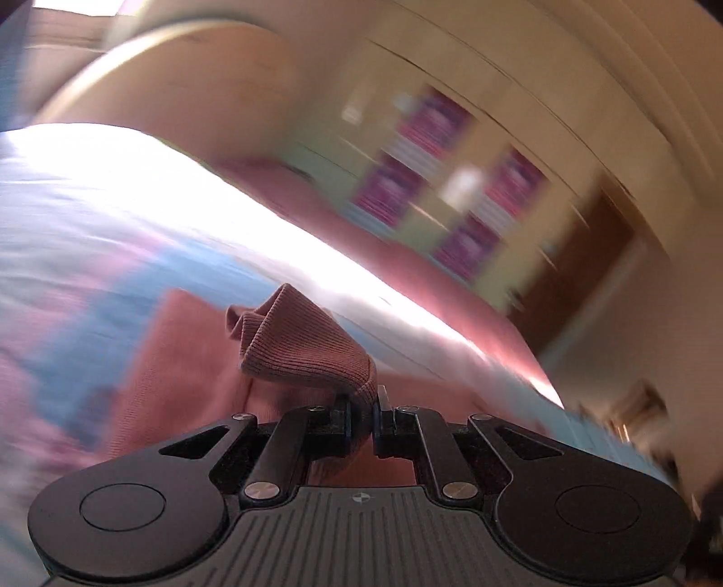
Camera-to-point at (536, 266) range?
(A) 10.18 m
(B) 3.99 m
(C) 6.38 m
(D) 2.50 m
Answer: D
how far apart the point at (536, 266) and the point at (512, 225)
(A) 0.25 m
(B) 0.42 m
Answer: B
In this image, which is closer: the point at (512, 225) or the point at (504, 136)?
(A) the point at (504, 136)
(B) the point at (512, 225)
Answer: A
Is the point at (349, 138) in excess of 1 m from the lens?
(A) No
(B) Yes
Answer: B
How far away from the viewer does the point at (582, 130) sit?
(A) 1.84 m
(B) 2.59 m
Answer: A
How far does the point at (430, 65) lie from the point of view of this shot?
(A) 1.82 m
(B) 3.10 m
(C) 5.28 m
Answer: A
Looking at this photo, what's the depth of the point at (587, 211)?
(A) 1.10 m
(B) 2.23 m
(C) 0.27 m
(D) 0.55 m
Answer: B
